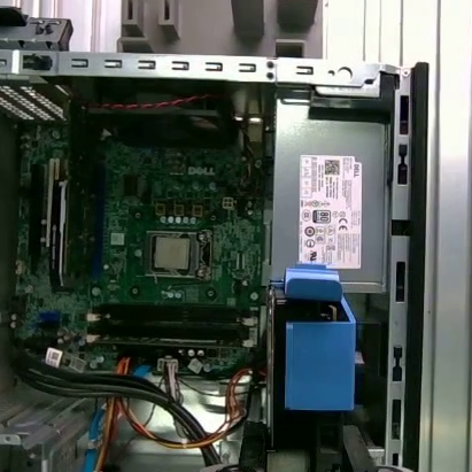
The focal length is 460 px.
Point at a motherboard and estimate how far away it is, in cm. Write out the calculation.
Pixel: (139, 261)
Edges: (19, 244), (262, 256)
Apparent size = sqrt((262 - 19)^2 + (256 - 244)^2) = 243 px
Physical size ≈ 24.1 cm
Distance = focal length * physical size / apparent size = 460 * 24.1 / 243 = 45.6 cm
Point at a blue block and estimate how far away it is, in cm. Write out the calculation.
Pixel: (319, 348)
Edges: (287, 354), (354, 355)
Apparent size = sqrt((354 - 287)^2 + (355 - 354)^2) = 67 px
Physical size ≈ 1.9 cm
Distance = focal length * physical size / apparent size = 460 * 1.9 / 67 = 13.0 cm
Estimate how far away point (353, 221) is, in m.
0.31
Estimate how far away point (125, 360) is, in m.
0.42
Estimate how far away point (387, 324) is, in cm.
30.5
